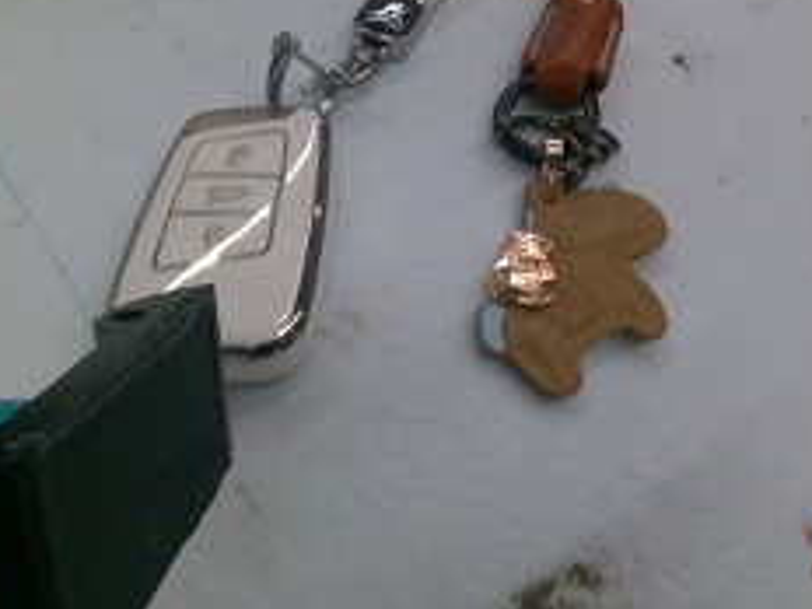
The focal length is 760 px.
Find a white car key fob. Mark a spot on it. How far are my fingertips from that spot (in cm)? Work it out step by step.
Where the fingertips would meet: at (544, 333), depth ≈ 11.4 cm
White car key fob: at (229, 232), depth ≈ 15.6 cm
Ahead = object depth − fingertip depth = 15.6 − 11.4 = 4.2 cm
Right of the fingertips ≈ -6.1 cm
Down from the fingertips ≈ -1.8 cm
Straight-line distance = √(ahead² + right² + down²) = √(4.2² + (-6.1)² + (-1.8)²) = 7.6 cm
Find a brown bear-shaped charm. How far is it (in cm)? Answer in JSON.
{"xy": [600, 222], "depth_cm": 18.2}
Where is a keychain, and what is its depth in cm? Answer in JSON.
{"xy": [568, 292], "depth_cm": 17.2}
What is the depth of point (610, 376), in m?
0.168
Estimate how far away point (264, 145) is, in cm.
16.9
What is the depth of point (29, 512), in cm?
5.9
